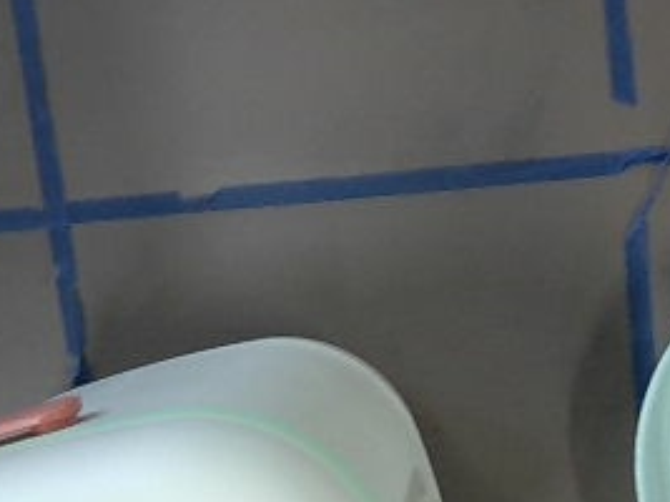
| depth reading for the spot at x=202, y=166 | 50.3cm |
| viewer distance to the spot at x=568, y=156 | 47.4cm |
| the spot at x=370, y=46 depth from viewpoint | 48.2cm |
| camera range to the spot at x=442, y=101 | 48.0cm |
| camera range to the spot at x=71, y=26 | 50.4cm |
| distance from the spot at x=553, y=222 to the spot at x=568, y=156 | 2.8cm |
